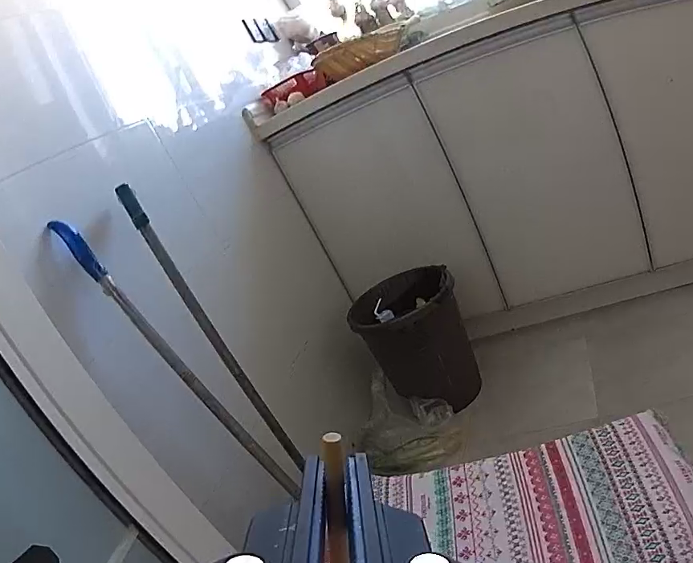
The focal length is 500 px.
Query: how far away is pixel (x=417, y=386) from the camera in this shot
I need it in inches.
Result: around 42.8 in
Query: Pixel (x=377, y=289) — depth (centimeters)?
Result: around 122.0 cm
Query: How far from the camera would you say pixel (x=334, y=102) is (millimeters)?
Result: around 1126 mm
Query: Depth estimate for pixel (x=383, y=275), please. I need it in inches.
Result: around 51.4 in
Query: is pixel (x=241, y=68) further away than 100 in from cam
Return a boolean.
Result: false
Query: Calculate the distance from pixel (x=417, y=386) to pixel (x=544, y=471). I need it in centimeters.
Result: around 57.2 cm
